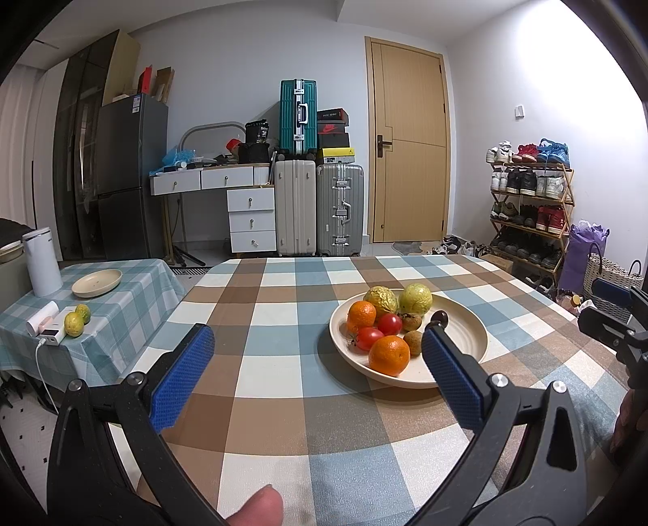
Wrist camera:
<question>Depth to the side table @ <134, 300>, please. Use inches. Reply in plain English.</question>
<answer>The side table @ <134, 300> has a depth from the camera of 24.8 in.</answer>
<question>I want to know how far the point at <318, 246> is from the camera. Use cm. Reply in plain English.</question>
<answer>The estimated depth of the point at <318, 246> from the camera is 206.0 cm.</answer>
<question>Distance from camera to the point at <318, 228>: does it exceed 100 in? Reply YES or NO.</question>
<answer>NO</answer>
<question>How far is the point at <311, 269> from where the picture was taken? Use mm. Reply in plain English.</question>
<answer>The z-distance from the camera to the point at <311, 269> is 582 mm.</answer>
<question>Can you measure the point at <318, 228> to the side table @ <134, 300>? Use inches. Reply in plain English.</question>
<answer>From the point at <318, 228> to the side table @ <134, 300> it is 61.0 in.</answer>
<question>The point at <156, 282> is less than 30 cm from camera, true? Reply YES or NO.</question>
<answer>NO</answer>
